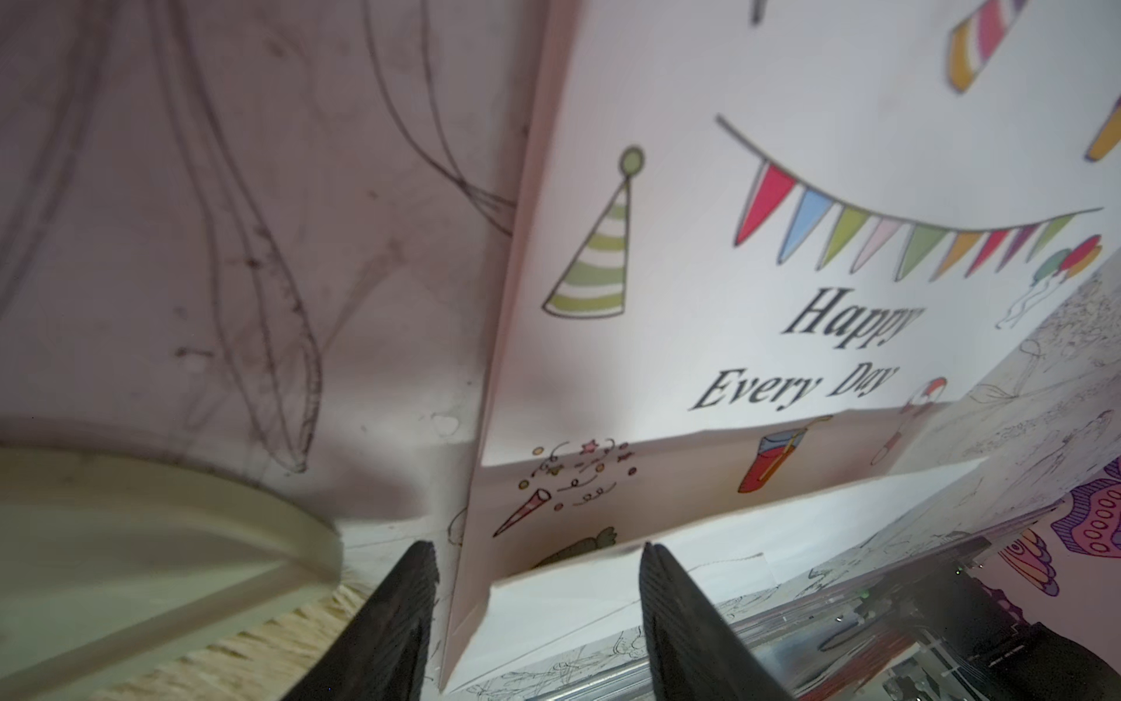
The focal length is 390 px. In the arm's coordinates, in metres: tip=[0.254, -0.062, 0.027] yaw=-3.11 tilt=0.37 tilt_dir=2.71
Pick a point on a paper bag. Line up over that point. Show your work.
Paper bag: pixel (727, 304)
Spot straight below the gripper: (520, 497)
Offset right in the image ≈ 0.047 m
Offset up in the image ≈ 0.053 m
Image right, in the arm's axes = (cos(yaw), sin(yaw)) = (cos(-3.11), sin(-3.11)) = (-1.000, -0.032)
Image up, in the arm's axes = (-sin(yaw), cos(yaw)) = (0.032, -1.000)
Move = offset right × image right + offset up × image up = 0.047 × (-1.000, -0.032) + 0.053 × (0.032, -1.000) = (-0.045, -0.055) m
Target = tip + move = (0.254, -0.062) + (-0.045, -0.055) = (0.209, -0.117) m
Length of the move = √((-0.045)² + (-0.055)²) = 0.071 m
Lined up to begin with (within 0.02 m)? 0.071 ≥ 0.02, so no
